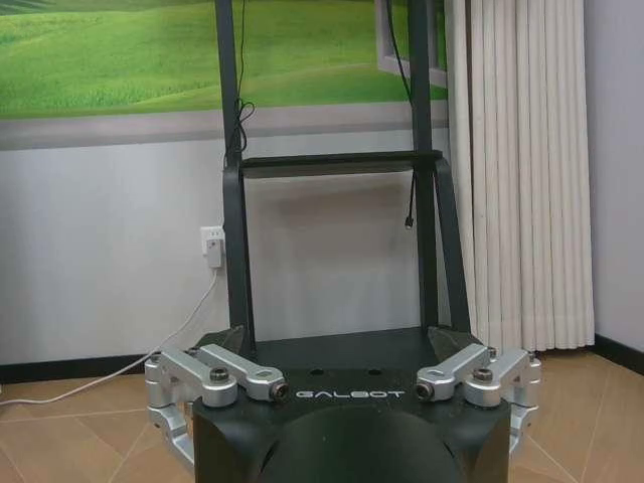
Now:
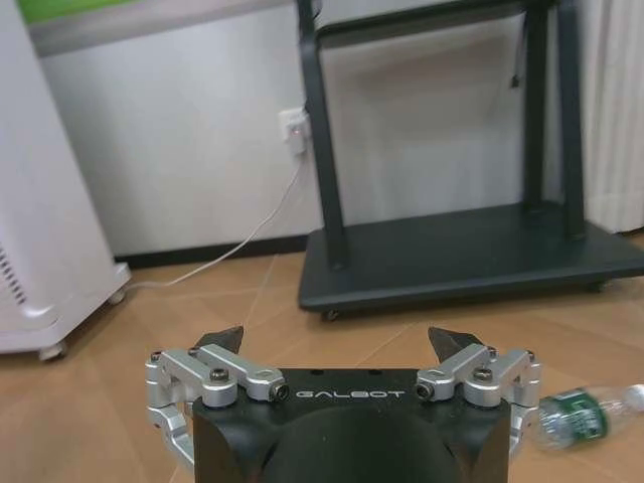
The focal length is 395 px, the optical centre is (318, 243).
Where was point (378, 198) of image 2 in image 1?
[290, 316]
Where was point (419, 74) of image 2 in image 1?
[329, 208]
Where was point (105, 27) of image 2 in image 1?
[37, 135]
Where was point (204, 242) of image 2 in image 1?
[102, 353]
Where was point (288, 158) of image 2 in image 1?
[205, 271]
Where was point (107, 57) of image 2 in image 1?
[32, 161]
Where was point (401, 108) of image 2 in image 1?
[314, 234]
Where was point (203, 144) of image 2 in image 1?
[118, 251]
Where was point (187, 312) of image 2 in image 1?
[63, 435]
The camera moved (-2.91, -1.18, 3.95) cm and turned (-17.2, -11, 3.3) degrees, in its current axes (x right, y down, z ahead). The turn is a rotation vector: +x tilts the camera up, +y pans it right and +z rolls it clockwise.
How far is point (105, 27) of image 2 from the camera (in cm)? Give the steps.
Match in image 1: (37, 135)
Lens distortion: small
Without the rotation = (37, 135) rotated by (17.2, 11, -3.3) degrees = (104, 29)
Parallax in y = 29 - 27 = 2 px, too small to triangulate
Estimated depth ≈ 107.0 cm
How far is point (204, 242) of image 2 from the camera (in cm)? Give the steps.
Match in image 1: (102, 353)
Lens distortion: small
Without the rotation = (102, 353) rotated by (17.2, 11, -3.3) degrees = (201, 237)
Parallax in y = 237 - 242 = -5 px, too small to triangulate
Estimated depth ≈ 128.9 cm
